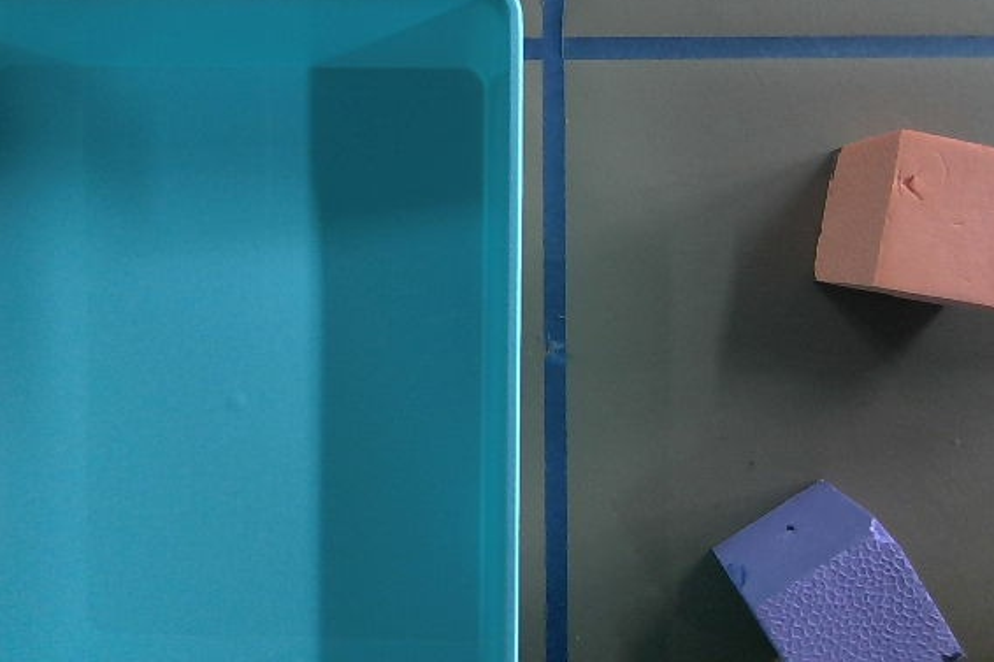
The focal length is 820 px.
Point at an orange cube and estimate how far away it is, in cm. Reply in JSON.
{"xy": [929, 215], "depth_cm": 31.0}
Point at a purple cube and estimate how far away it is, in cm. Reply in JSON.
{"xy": [833, 590], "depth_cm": 31.2}
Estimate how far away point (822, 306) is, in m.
0.368
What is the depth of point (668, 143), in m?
0.367
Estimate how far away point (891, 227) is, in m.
0.311
